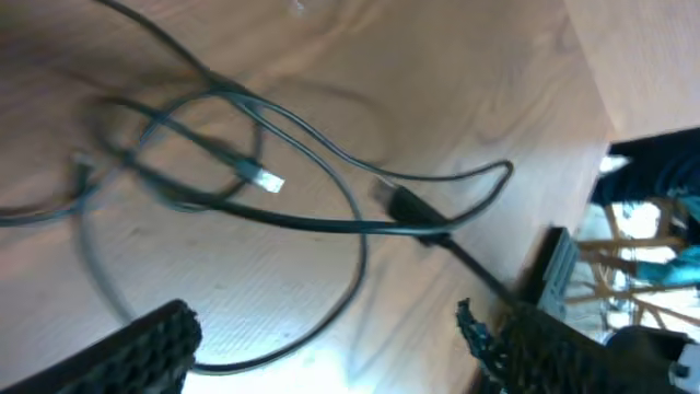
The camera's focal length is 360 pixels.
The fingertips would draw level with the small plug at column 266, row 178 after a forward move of 0.184m.
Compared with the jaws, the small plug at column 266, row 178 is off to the left.
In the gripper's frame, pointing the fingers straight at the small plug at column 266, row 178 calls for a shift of 0.067m to the left and 0.037m down.
